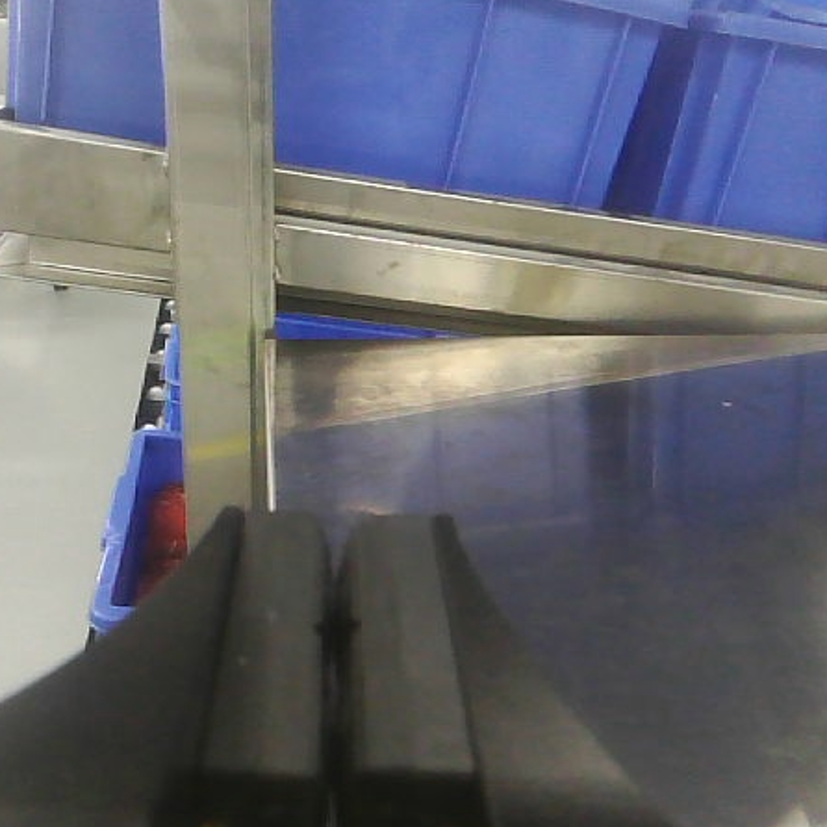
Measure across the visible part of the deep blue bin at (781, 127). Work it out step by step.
Physical size ≈ 14.8 cm
Edges: (766, 231), (797, 24)
Size in pixels = √((797 - 766)² + (231 - 24)²) = 209 px
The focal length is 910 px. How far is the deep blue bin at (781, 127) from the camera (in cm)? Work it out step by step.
Depth = focal length × physical size / size in pixels = 910 × 14.8 / 209 = 64.4 cm
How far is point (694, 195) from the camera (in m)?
0.68
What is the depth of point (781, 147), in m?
0.67
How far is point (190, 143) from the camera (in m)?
0.55
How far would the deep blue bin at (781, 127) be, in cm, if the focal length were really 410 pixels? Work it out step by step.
Depth = focal length × physical size / size in pixels = 410 × 14.8 / 209 = 29.0 cm
